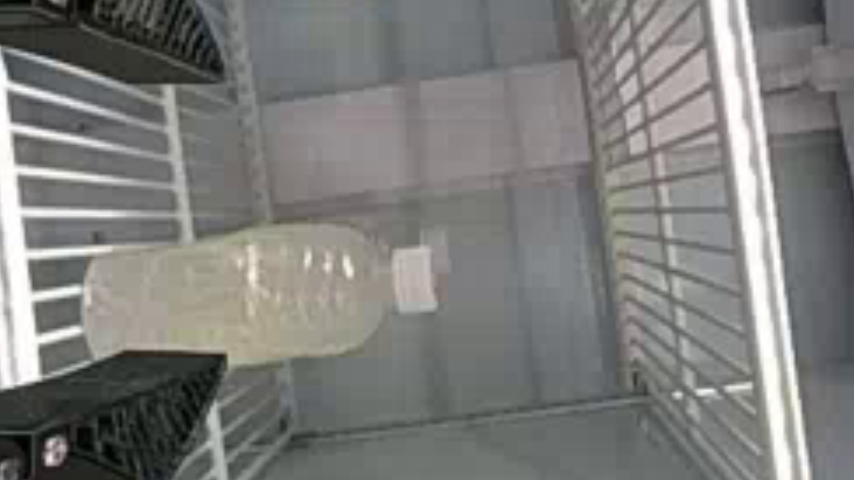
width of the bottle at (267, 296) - 58 millimetres
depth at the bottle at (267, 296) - 329 millimetres
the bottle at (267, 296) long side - 152 millimetres
